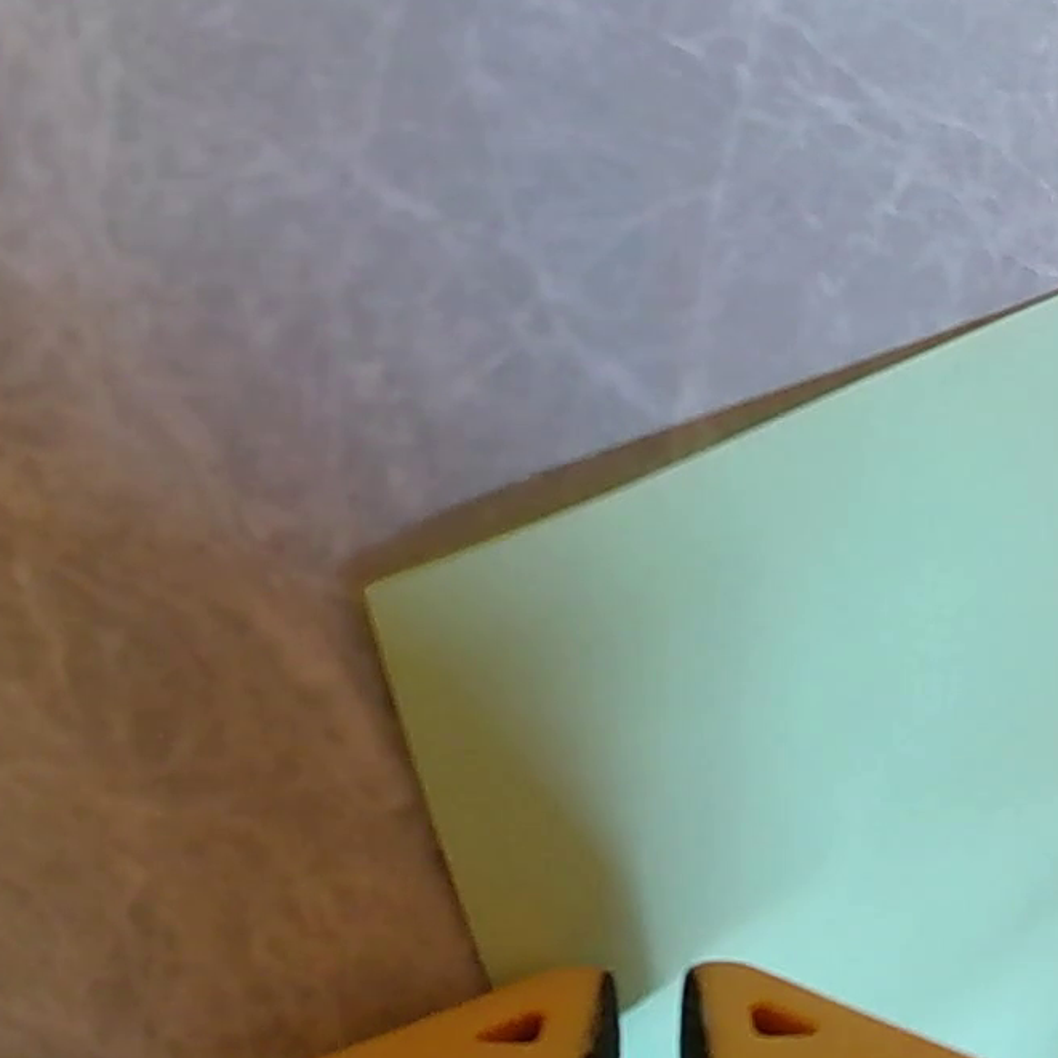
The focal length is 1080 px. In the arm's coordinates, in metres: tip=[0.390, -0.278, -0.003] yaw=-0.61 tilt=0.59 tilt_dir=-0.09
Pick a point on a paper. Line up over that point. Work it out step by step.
Paper: at (791, 706)
Where the gripper would land: (554, 948)
Error right in the picture ≈ 0.026 m
Error up in the picture ≈ 0.021 m
Picture right, in the arm's axes = (cos(yaw), sin(yaw)) = (cos(-0.61), sin(-0.61)) = (0.820, -0.573)
Picture up, in the arm's axes = (-sin(yaw), cos(yaw)) = (0.573, 0.820)
Move = error right × picture right + error up × picture up = 0.026 × (0.820, -0.573) + 0.021 × (0.573, 0.820) = (0.033, 0.002) m
New position = tip + move = (0.390, -0.278) + (0.033, 0.002) = (0.423, -0.276) m
Length of the move = √(0.033² + 0.002²) = 0.033 m
Lined up before the move (within 0.02 m)? 0.033 ≥ 0.02, so no
